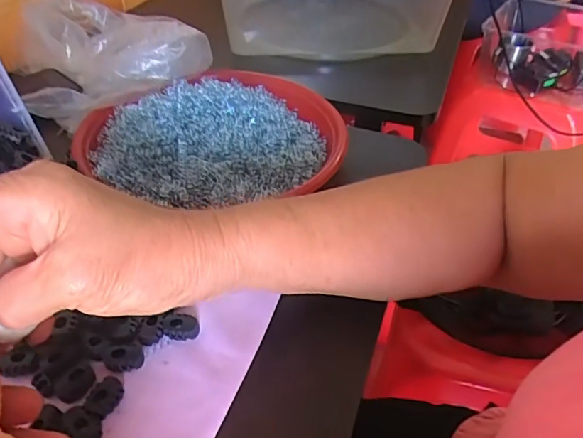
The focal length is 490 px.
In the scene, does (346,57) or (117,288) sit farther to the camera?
(346,57)

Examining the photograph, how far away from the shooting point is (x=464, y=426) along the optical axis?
402mm

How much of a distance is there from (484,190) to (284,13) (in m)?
0.507

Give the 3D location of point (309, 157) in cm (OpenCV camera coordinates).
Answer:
(1.6, -5.4, 42.5)

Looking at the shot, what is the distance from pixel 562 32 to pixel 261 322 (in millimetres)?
1824

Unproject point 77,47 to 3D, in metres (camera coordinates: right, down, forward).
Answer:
(-0.233, -0.186, 0.529)

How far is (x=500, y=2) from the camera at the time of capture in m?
1.358

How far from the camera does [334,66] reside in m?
0.614

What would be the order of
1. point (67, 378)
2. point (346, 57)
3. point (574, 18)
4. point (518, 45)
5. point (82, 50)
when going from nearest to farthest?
point (67, 378) < point (82, 50) < point (346, 57) < point (518, 45) < point (574, 18)

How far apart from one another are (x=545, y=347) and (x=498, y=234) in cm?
41.2

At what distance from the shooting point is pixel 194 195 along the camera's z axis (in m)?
0.384

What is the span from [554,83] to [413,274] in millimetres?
1166

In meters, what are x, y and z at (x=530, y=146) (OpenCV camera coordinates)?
(0.847, -0.258, 1.728)

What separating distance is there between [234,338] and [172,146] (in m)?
0.172

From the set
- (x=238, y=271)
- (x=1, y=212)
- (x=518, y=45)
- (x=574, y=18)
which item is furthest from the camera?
(x=574, y=18)

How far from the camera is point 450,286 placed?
0.317m

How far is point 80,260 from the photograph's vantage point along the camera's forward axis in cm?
19.3

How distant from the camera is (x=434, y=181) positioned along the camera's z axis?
0.315 m

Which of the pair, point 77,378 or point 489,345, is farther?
point 489,345

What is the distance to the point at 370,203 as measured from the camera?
0.290 m

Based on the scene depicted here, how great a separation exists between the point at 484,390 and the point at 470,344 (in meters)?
0.057

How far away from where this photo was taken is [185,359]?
29.4cm

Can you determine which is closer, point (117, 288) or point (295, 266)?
point (117, 288)
